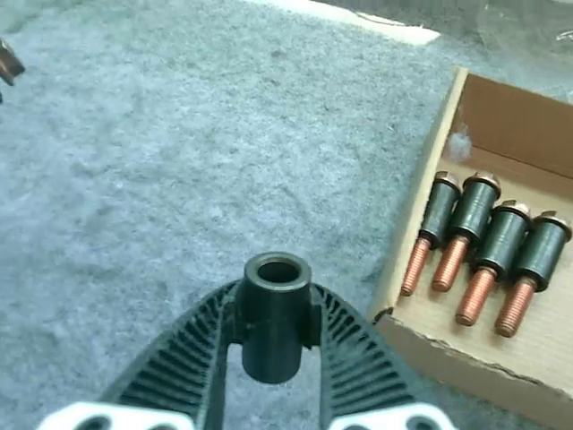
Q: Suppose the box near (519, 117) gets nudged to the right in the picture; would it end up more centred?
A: No.
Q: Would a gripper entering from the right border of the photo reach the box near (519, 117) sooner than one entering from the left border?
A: Yes.
